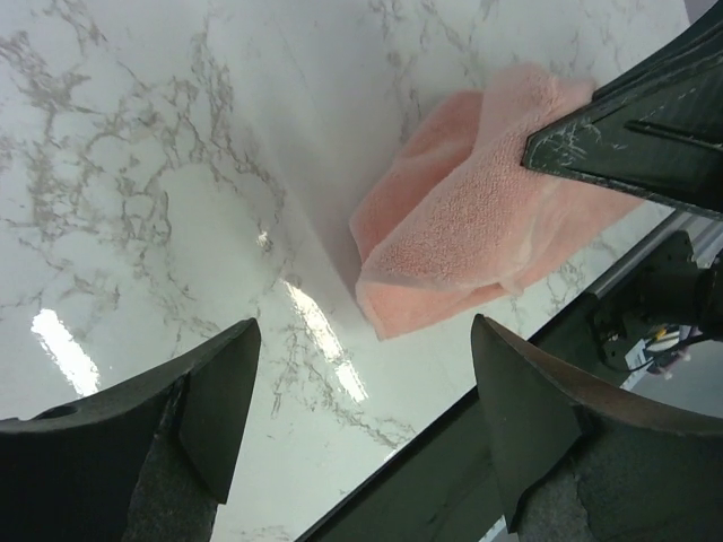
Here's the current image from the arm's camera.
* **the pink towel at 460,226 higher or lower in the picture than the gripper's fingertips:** higher
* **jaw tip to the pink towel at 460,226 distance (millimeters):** 70
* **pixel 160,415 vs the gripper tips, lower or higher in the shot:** lower
